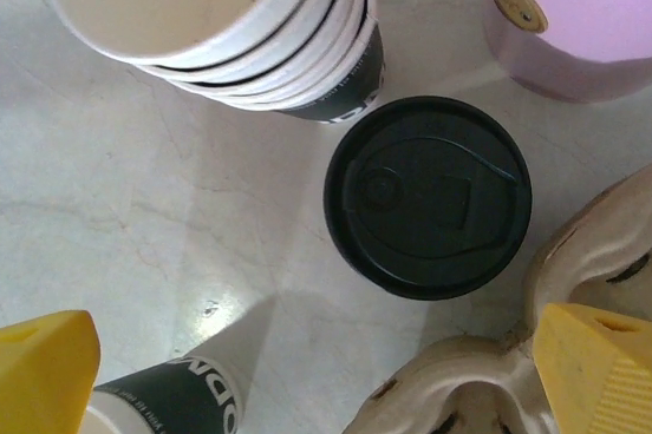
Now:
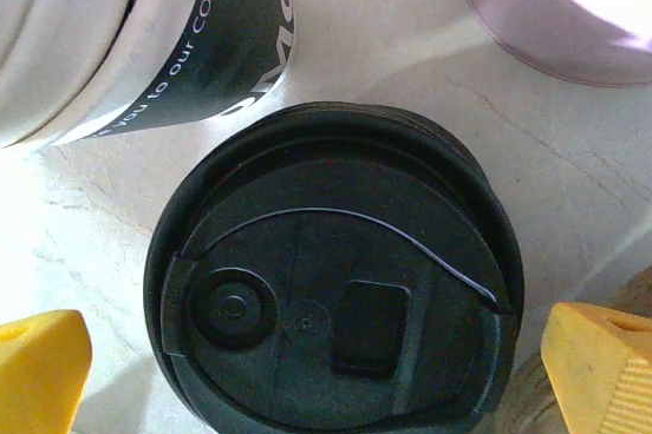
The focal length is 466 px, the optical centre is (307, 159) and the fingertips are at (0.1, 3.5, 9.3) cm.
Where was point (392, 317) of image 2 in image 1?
[462, 197]
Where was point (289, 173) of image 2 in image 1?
[409, 121]
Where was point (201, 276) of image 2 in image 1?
[365, 170]
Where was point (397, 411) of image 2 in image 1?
[467, 246]
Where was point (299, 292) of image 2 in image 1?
[415, 180]
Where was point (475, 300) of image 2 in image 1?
[505, 183]
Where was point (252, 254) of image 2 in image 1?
[390, 160]
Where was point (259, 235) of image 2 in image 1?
[394, 150]
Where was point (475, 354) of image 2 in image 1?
[506, 211]
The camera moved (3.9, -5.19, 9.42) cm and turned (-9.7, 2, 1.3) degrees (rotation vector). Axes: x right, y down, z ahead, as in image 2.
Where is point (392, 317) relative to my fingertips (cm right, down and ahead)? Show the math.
Match in image 1: (462, 197)
Lens distortion: small
Corrected for the turn = (462, 197) rotated by (9.7, -2, -1.3) degrees = (444, 115)
Shift in y = 115 - 317 = -202 px
Pixels from centre = 115 - 159 = -44 px
Depth = (focal length * move down - pixels from centre * move ahead) / shift = (466 * (-5.19) - (-44) * 9.42) / (-202) = (-2418.54 - (-414.48)) / (-202) = -2004.06 / (-202) = 9.9 cm
Right of the camera = (x - centre x) * depth / focal length = (392 - 307) * 9.9 / 466 = 1.8 cm
Down from the camera = (y - centre y) * depth / focal length = (317 - 159) * 9.9 / 466 = 3.4 cm
Offset = (right, down, depth) - fingertips = (1.8, 3.4, 9.9) - (0.1, 3.5, 9.3) = (1.7, -0.1, 0.6) cm
Would the fingertips close on that exact spot? maybe
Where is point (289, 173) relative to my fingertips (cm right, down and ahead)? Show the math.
Match in image 1: (409, 121)
Lens distortion: small
Corrected for the turn = (409, 121) rotated by (9.7, -2, -1.3) degrees = (393, 38)
Shift in y = 38 - 173 = -135 px
Pixels from centre = 38 - 159 = -121 px
Depth = (focal length * move down - pixels from centre * move ahead) / shift = (466 * (-5.19) - (-121) * 9.42) / (-135) = (-2418.54 - (-1139.82)) / (-135) = -1278.72 / (-135) = 9.5 cm
Right of the camera = (x - centre x) * depth / focal length = (289 - 307) * 9.5 / 466 = -0.4 cm
Down from the camera = (y - centre y) * depth / focal length = (173 - 159) * 9.5 / 466 = 0.3 cm
Offset = (right, down, depth) - fingertips = (-0.4, 0.3, 9.5) - (0.1, 3.5, 9.3) = (-0.5, -3.2, 0.2) cm
Would the fingertips close on that exact spot? no
